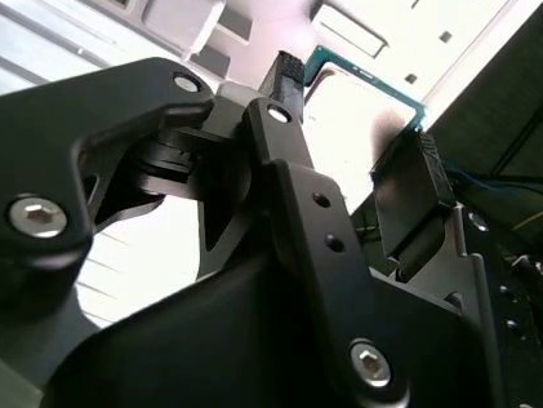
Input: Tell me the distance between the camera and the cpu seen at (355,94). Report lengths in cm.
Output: Approximately 14.4 cm
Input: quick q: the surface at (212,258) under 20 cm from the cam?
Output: Yep
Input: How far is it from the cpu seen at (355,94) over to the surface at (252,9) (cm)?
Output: Approximately 24.4 cm
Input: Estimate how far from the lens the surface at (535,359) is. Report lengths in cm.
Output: Approximately 8.4 cm
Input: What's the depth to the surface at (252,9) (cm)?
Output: Approximately 36.1 cm
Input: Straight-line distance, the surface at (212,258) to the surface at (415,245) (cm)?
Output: Approximately 5.6 cm
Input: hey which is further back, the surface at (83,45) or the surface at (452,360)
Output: The surface at (83,45)
